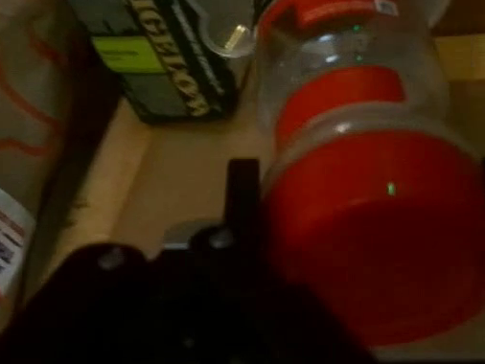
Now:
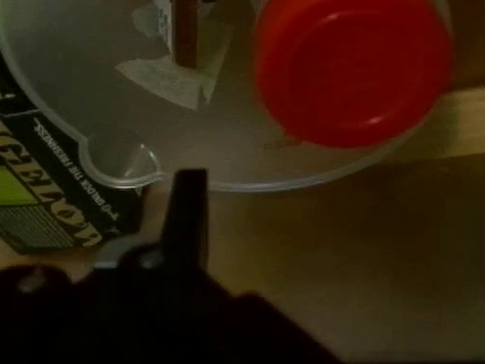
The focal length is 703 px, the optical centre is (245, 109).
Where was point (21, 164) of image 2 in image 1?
[158, 36]
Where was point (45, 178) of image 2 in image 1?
[174, 50]
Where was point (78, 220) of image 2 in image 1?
[192, 90]
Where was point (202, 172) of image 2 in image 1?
on the gripper
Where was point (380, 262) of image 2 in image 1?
hidden
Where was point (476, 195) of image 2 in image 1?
out of view
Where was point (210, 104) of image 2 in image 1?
hidden
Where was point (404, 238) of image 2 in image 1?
hidden
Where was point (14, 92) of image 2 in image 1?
out of view
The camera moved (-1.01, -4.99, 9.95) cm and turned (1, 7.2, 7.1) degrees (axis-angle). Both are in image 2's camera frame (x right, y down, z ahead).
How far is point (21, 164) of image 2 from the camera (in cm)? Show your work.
In image 1: (158, 36)
Lens distortion: small
Corrected for the turn = (158, 36) rotated by (-1, -7.2, -7.1) degrees = (59, 64)
Parallax in y = 64 - 164 = -100 px
Pixels from centre = 64 - 109 = -45 px
Depth = (focal length * move down - pixels from centre * move ahead) / parallax = (703 * (-4.99) - (-45) * 9.95) / (-100) = (-3507.97 - (-447.75)) / (-100) = -3060.22 / (-100) = 30.6 cm
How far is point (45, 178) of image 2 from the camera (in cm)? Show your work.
In image 1: (174, 50)
Lens distortion: small
Corrected for the turn = (174, 50) rotated by (-1, -7.2, -7.1) degrees = (77, 76)
Parallax in y = 76 - 178 = -102 px
Pixels from centre = 76 - 109 = -33 px
Depth = (focal length * move down - pixels from centre * move ahead) / parallax = (703 * (-4.99) - (-33) * 9.95) / (-102) = (-3507.97 - (-328.35)) / (-102) = -3179.62 / (-102) = 31.2 cm
